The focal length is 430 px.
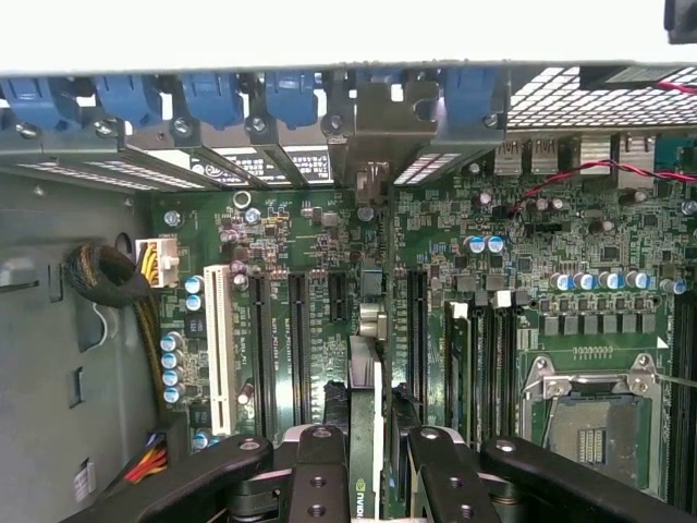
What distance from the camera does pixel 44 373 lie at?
151mm

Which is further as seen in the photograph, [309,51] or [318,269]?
[318,269]

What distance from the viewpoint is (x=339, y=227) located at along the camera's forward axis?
0.223 m

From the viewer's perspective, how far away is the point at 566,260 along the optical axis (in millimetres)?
225

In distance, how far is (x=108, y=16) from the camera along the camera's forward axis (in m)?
0.069

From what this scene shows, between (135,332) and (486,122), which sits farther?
(135,332)

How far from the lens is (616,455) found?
0.761ft

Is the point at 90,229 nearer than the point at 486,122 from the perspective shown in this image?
No

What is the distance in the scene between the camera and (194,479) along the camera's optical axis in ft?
0.280

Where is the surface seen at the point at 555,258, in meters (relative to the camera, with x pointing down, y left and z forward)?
(-0.004, -0.110, 0.225)

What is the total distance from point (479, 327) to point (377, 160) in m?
0.119

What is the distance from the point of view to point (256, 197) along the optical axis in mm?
221

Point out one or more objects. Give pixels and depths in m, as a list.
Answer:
- silver bracket [376, 120]: 0.112 m
- gpu [366, 425]: 0.143 m
- blue retaining clips [206, 97]: 0.100 m

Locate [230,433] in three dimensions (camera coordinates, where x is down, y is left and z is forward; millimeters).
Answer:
(84, 59, 216)

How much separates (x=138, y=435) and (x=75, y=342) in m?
0.071

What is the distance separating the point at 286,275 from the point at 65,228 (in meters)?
0.100

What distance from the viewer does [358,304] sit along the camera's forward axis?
8.84 inches

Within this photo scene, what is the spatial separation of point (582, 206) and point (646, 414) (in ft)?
0.391
